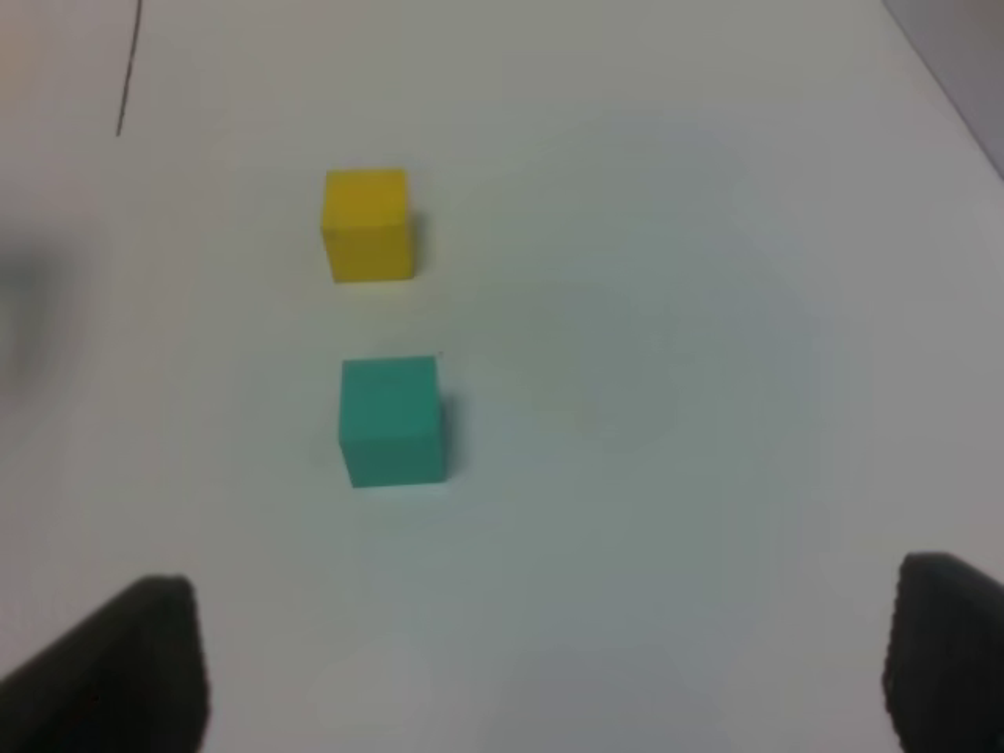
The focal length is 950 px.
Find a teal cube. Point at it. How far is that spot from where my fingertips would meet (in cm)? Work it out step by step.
Where the fingertips would meet: at (525, 615), depth ≈ 12.0 cm
Teal cube: at (389, 419), depth ≈ 37.3 cm
Forward = object depth - fingertip depth = 37.3 - 12.0 = 25.3 cm
Right of the fingertips ≈ -4.8 cm
Down from the fingertips ≈ -1.4 cm
Distance = √(forward² + right² + down²) = √(25.3² + (-4.8)² + (-1.4)²) = 25.8 cm
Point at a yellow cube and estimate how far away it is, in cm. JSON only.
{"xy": [369, 226], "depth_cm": 44.8}
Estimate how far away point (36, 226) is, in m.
0.503
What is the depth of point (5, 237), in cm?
49.8
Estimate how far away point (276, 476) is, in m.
0.407
